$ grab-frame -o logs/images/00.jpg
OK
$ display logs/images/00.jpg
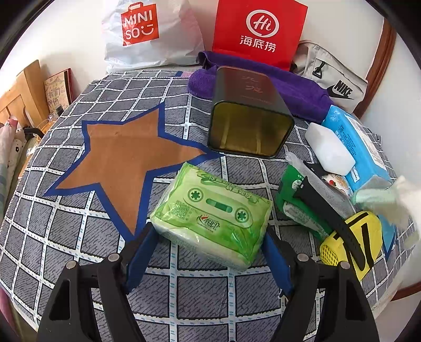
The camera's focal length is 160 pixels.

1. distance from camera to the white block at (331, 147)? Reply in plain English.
That's 15.7 cm.
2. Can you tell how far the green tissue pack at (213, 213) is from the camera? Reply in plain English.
Its depth is about 9.7 cm.
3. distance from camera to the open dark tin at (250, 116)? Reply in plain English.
The open dark tin at (250, 116) sits about 13.3 cm away.
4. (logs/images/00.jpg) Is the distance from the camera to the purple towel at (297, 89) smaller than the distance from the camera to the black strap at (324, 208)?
no
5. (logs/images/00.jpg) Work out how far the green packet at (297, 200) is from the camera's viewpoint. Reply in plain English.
Looks like 11.5 cm.
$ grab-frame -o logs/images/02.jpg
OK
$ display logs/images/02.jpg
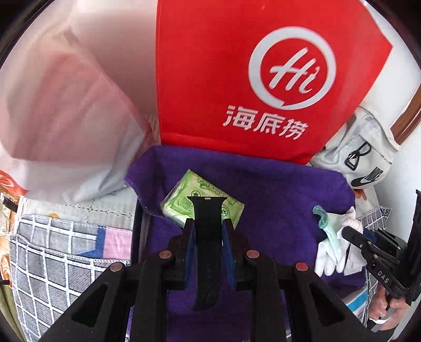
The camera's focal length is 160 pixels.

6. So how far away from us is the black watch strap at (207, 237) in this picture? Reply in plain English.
11.4 cm.
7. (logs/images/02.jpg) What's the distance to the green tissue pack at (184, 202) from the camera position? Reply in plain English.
Around 15.5 cm.
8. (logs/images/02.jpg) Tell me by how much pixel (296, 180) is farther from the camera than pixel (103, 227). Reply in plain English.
by 6.2 cm
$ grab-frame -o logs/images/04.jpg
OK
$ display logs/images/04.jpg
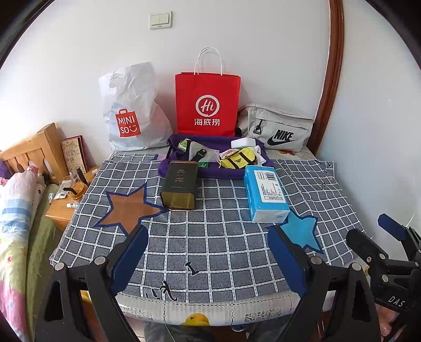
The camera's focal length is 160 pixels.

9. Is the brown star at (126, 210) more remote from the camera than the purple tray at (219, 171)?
no
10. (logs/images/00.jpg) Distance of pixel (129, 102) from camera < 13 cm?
no
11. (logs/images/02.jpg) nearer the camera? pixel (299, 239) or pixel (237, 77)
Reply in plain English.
pixel (237, 77)
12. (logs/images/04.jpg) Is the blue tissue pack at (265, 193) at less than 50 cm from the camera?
yes
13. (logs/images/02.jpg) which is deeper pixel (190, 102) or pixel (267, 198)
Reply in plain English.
Pixel (267, 198) is deeper.
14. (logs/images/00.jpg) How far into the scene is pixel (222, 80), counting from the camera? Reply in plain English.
The depth is 15.2 cm.
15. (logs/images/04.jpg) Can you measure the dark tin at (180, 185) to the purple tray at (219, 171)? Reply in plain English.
Looks like 14.2 cm.
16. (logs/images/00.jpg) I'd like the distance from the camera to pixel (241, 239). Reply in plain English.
Approximately 9.2 cm.
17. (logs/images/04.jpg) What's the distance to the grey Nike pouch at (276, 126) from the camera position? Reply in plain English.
58.1 cm from the camera.
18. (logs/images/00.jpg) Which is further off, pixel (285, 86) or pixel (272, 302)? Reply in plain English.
Pixel (285, 86) is the more distant one.
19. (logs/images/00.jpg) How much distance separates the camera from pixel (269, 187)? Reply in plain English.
Depth: 15.3 cm.
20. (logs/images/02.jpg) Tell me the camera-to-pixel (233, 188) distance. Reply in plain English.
Roughly 20.3 cm.
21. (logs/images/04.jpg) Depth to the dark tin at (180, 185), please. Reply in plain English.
36.7 cm, roughly.
